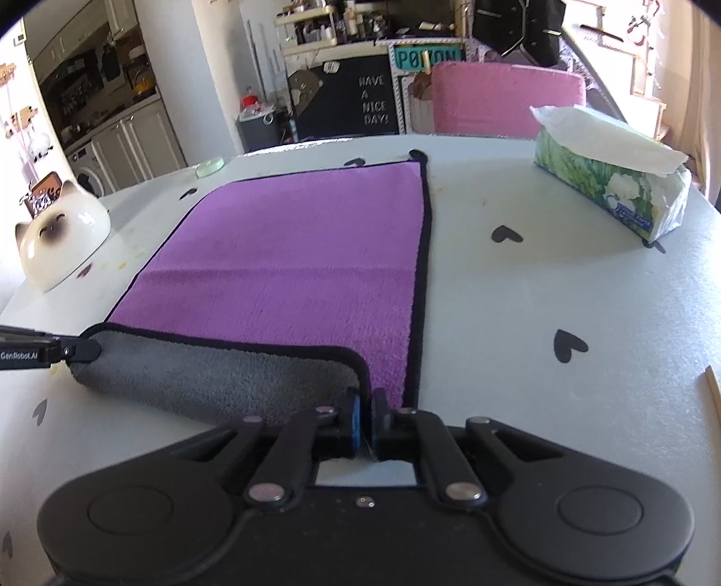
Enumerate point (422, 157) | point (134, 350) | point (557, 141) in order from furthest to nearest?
point (422, 157), point (557, 141), point (134, 350)

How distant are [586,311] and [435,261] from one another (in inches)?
4.59

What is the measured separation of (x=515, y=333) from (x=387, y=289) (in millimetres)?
89

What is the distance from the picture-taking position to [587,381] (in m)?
0.160

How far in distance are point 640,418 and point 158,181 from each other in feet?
2.421

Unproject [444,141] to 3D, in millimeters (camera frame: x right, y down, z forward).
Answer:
(105, -232, 405)

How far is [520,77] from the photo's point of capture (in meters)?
1.104

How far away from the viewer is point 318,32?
130.9 cm

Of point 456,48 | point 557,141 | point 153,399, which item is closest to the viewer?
point 153,399

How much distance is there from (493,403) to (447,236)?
0.486 feet

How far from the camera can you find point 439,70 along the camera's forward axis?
116.9 centimetres

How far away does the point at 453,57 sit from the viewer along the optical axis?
1.257 metres

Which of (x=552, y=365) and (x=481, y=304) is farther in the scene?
(x=481, y=304)

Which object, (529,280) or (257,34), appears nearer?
(529,280)

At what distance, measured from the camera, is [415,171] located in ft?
1.109

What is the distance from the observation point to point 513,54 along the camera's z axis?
3.710 ft

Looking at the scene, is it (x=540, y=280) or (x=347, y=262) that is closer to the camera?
(x=540, y=280)

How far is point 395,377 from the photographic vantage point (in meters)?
0.180

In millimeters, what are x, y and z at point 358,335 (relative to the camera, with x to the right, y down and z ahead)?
(-5, 14, 203)

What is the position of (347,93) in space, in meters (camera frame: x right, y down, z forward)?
(-0.109, -1.195, 1.554)

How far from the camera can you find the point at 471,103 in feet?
4.033

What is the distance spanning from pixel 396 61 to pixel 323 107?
0.509m

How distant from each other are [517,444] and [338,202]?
0.938ft
